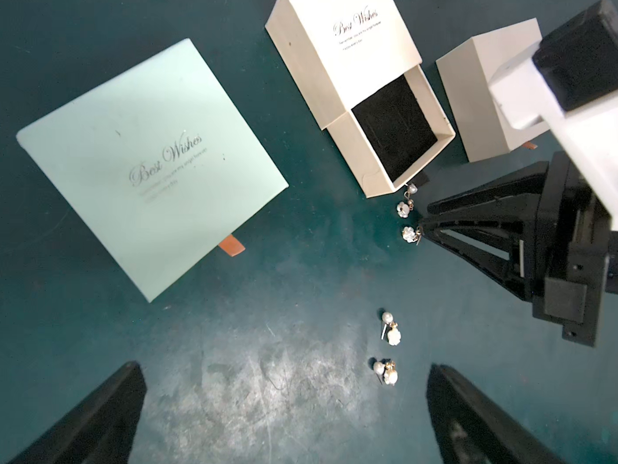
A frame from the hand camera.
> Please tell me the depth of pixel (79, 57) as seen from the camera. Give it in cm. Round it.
15 cm
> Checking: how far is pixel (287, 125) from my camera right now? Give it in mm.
205 mm
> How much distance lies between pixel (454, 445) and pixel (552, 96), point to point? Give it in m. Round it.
0.13 m
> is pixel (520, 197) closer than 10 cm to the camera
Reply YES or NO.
NO
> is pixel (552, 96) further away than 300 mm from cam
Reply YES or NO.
NO
